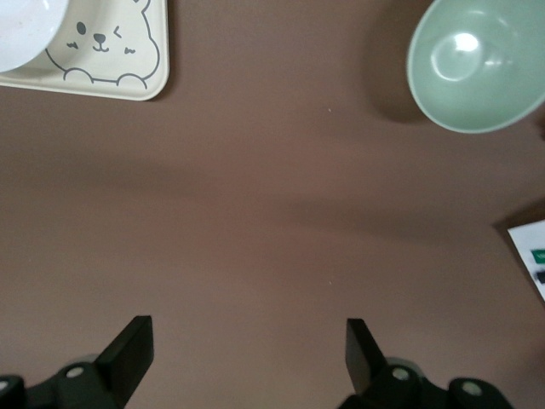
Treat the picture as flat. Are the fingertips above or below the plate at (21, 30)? Below.
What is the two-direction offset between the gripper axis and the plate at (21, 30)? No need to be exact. Left: 23 centimeters / up: 21 centimeters.
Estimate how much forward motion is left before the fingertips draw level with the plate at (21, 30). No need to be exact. About 17 centimeters.
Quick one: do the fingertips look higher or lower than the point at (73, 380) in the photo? Higher.
